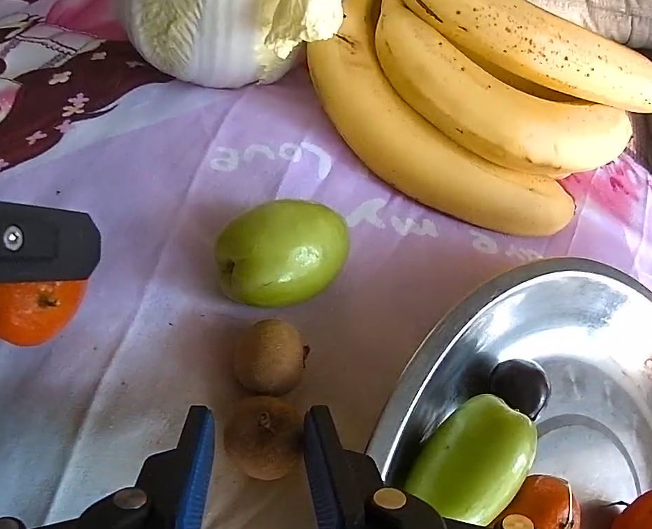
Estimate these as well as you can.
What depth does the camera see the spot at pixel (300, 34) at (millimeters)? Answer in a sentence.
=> In this image, the depth of the spot at pixel (300, 34) is roughly 133 mm.
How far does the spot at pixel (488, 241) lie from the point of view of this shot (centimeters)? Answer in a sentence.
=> The camera sees the spot at pixel (488, 241) at a depth of 19.9 cm.
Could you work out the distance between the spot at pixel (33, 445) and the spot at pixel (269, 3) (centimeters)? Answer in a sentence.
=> The estimated distance from the spot at pixel (269, 3) to the spot at pixel (33, 445) is 18.6 cm.
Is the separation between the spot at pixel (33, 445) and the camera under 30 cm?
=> yes
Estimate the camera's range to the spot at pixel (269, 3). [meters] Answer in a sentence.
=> The range from the camera to the spot at pixel (269, 3) is 0.149 m.
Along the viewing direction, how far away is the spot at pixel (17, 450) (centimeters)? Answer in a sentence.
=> The spot at pixel (17, 450) appears at a camera distance of 10.3 cm.
